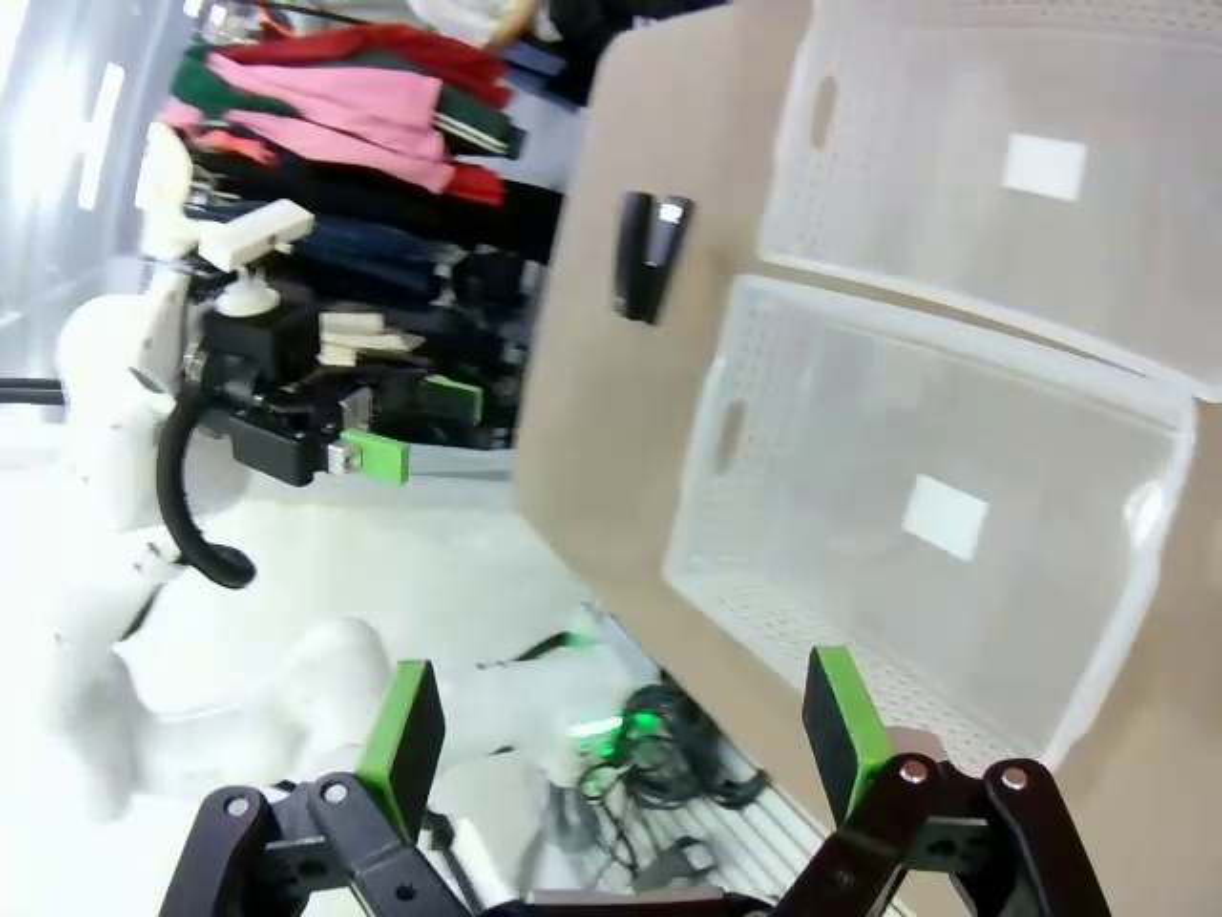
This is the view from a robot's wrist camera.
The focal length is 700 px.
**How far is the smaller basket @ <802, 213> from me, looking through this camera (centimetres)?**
It's about 40.1 cm away.

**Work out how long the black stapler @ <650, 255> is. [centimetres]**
About 11.6 cm, I think.

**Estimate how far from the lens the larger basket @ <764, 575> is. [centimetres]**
Roughly 48.8 cm.

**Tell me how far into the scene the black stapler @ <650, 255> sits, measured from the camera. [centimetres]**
It's roughly 60.0 cm from the lens.

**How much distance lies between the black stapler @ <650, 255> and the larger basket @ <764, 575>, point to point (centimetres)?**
About 30.0 cm.

